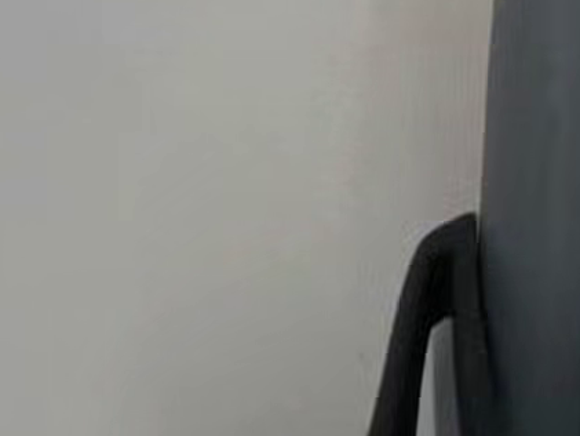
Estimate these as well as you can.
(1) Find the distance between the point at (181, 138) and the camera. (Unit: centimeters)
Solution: Around 15.9 centimeters.
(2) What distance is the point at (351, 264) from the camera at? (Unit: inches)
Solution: Around 5.9 inches.
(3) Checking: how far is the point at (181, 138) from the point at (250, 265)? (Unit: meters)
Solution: Around 0.025 meters.
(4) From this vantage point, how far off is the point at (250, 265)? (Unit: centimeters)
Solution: Around 15.4 centimeters.
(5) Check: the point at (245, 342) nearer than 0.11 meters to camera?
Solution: No.
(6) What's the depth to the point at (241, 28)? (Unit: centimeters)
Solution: Around 15.9 centimeters.
